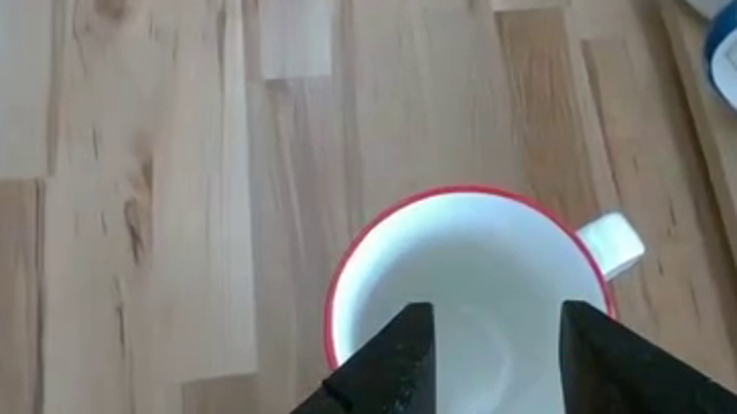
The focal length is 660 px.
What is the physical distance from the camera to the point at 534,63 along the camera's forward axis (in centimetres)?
33.9

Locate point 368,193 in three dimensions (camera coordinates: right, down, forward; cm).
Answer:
(0.1, -0.6, 31.5)

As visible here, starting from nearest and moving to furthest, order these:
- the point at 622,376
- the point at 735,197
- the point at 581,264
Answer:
the point at 622,376 → the point at 581,264 → the point at 735,197

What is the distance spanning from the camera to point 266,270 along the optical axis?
0.994 feet

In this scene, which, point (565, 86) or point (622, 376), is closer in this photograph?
point (622, 376)

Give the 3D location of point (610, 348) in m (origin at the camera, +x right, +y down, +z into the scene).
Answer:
(0.032, 0.018, 0.083)

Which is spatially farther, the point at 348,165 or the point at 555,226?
the point at 348,165

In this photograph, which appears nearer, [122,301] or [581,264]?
[581,264]

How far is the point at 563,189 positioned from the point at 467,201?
0.416 ft

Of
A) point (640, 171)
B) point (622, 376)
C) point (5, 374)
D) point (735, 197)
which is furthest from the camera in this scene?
point (640, 171)

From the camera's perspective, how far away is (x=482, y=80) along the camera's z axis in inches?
13.23

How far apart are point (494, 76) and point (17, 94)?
0.23 metres

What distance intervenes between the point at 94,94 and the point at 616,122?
26.0cm

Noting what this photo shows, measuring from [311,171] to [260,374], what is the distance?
0.10 metres

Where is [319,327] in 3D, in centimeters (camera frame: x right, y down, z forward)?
(-2.1, 5.3, 29.3)

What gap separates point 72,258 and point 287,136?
0.362ft

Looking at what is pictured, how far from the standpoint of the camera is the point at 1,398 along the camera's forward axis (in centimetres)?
28.6

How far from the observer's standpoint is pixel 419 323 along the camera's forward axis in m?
0.10

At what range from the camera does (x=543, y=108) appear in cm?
33.0

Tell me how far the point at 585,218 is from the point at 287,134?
150 millimetres

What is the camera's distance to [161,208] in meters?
0.32

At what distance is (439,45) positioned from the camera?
1.127 ft

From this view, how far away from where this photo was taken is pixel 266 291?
30.0 cm
